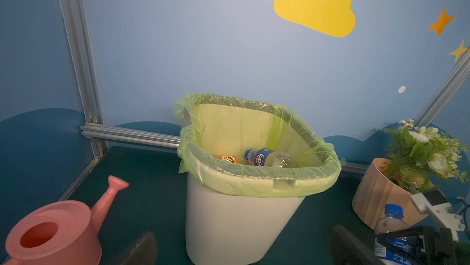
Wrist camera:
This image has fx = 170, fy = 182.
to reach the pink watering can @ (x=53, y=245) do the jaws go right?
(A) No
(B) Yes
(A) No
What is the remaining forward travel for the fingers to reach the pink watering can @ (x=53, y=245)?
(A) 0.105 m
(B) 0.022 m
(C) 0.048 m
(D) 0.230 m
(A) 0.105 m
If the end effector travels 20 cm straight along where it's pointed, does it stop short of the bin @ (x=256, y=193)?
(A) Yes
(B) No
(B) No
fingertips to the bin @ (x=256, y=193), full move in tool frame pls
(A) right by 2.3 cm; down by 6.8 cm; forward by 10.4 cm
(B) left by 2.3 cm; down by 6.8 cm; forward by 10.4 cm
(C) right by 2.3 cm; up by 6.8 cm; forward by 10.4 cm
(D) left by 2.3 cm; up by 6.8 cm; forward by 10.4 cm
(A) right by 2.3 cm; down by 6.8 cm; forward by 10.4 cm
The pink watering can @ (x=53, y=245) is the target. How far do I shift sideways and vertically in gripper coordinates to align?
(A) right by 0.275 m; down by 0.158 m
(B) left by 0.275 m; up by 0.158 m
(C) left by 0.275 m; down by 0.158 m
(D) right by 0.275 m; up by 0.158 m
(C) left by 0.275 m; down by 0.158 m
